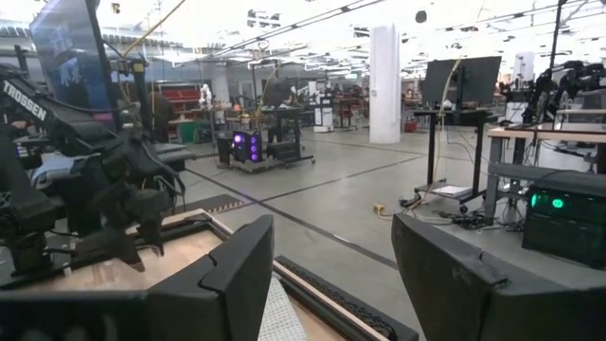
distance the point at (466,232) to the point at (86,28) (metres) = 2.80
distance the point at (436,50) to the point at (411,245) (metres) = 6.39
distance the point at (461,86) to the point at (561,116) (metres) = 0.81
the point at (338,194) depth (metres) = 3.67
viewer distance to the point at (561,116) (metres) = 2.55
